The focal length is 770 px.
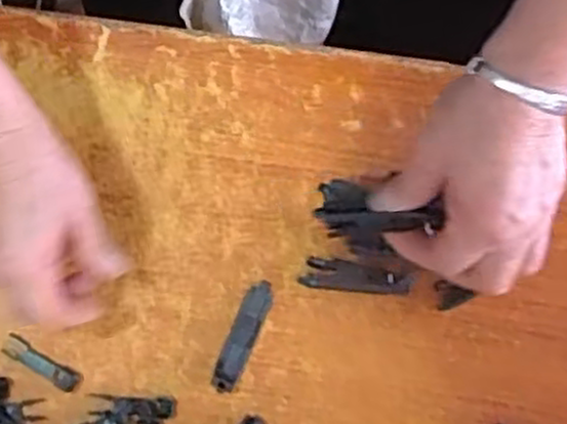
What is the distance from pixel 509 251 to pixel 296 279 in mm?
151

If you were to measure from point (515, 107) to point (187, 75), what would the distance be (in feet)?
0.779

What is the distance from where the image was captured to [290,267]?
53.2cm

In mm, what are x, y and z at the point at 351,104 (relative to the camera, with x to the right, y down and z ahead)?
(46, -76, 545)

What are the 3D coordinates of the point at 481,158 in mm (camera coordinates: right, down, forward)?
(97, -27, 396)

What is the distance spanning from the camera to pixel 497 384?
1.767ft

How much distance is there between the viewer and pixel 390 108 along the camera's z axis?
0.547 meters

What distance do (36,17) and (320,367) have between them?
31.4cm

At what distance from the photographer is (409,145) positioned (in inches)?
21.43

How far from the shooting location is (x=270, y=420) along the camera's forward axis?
0.522 metres

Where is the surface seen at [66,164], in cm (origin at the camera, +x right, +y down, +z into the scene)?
(-12.2, -2.6, 41.7)

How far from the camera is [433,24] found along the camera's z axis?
3.112 ft

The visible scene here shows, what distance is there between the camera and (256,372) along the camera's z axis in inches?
20.64

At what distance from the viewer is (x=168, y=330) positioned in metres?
0.522

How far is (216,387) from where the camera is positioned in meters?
0.514

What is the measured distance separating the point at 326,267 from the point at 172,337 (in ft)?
0.374

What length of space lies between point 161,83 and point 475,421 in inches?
12.18

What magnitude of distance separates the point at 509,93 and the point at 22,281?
10.76 inches
